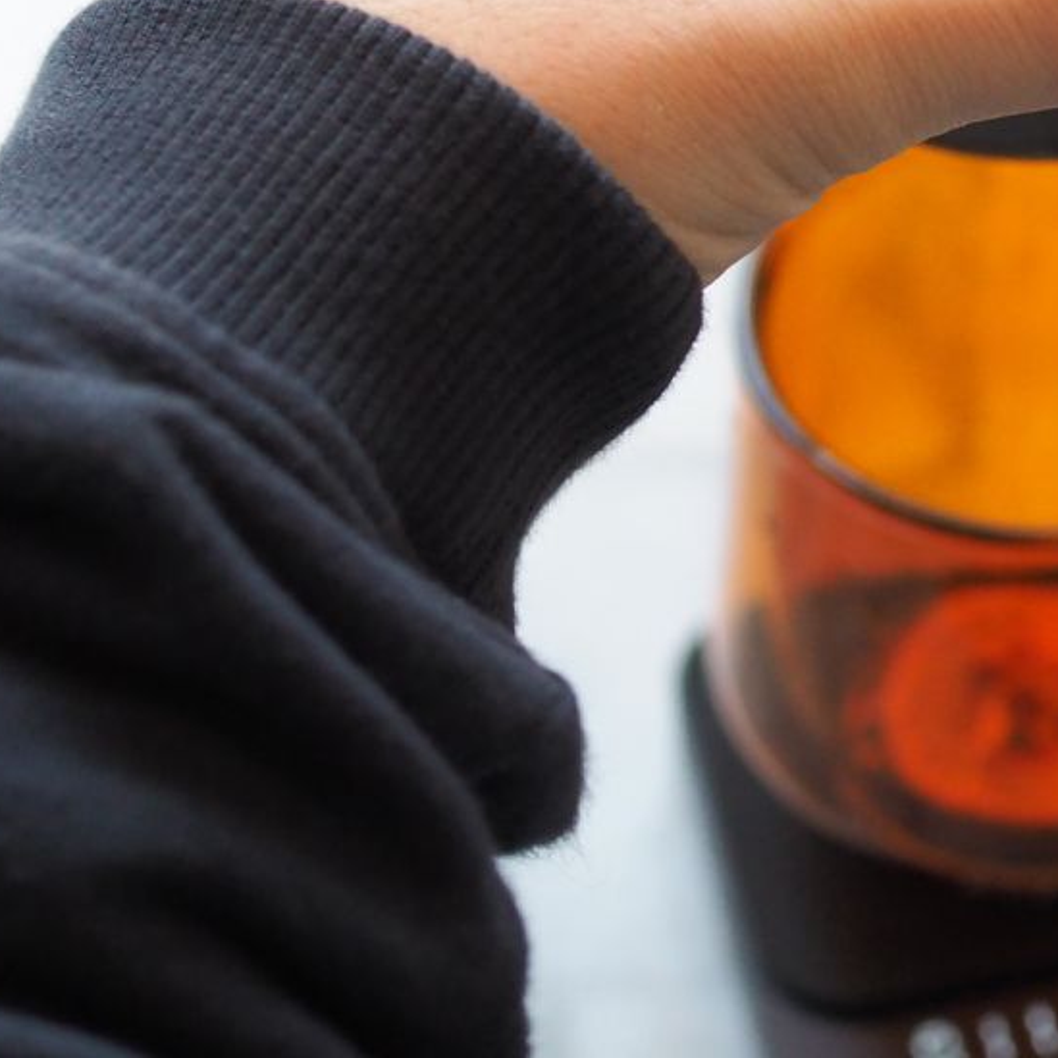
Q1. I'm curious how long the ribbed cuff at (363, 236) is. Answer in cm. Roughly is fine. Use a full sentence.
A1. The estimate for the length of the ribbed cuff at (363, 236) is 8 cm.

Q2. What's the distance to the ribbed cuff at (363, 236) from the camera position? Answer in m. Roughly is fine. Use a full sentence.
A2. The distance between the lens and the ribbed cuff at (363, 236) is 0.45 m.

